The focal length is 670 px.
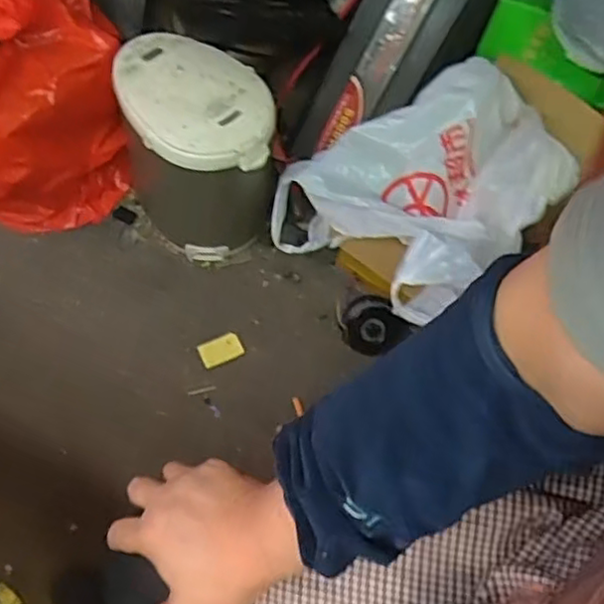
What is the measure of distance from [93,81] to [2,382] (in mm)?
515

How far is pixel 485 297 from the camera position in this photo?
325 mm

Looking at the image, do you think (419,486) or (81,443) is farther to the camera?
(81,443)

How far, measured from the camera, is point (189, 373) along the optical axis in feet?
3.69

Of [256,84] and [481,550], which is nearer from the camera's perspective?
[481,550]

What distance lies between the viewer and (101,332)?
114.0 cm

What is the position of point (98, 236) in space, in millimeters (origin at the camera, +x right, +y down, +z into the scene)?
(-375, -120, 1216)

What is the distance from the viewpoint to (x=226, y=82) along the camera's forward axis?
1011 mm

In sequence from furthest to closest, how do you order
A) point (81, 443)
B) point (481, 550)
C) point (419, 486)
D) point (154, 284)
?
point (154, 284)
point (81, 443)
point (481, 550)
point (419, 486)

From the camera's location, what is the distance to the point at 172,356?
1.14 metres

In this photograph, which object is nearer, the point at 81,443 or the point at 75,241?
the point at 81,443

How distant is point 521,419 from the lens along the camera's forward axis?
31.6cm

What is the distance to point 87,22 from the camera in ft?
3.49

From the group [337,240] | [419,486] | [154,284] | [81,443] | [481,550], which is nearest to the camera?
[419,486]

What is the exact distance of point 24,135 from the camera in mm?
1029

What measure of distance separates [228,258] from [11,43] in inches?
19.51

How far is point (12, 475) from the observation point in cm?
102.5

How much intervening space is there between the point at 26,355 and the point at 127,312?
0.604 feet

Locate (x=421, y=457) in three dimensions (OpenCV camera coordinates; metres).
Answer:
(0.060, 0.079, 0.342)

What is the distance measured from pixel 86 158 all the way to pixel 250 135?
1.136 ft

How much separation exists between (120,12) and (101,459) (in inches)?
29.59

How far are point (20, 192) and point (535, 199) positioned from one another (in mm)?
860

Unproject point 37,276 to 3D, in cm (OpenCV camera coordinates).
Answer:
(-47.3, -4.5, 117.2)
